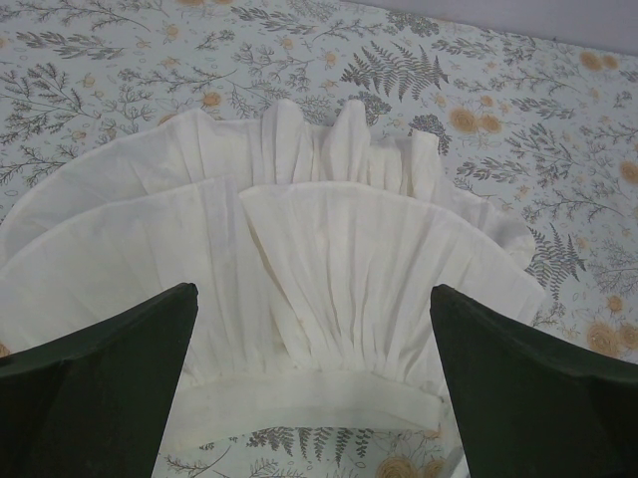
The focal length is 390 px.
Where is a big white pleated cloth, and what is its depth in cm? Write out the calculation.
Pixel: (315, 274)
Endpoints: (261, 186), (280, 425)
Size in the image = √((280 - 261)² + (425 - 186)²) = 240 px
True size ≈ 21.3 cm
Depth = focal length · true size / size in the image = 390 · 21.3 / 240 = 34.6 cm
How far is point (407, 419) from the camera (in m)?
0.35
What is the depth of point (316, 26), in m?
0.51
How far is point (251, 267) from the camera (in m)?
0.33
